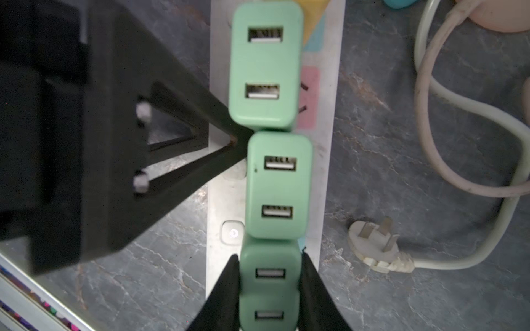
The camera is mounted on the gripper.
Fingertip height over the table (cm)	6.0
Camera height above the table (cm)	14.7
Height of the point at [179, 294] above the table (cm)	0.0
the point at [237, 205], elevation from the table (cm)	2.9
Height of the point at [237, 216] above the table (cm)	2.9
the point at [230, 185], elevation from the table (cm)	2.9
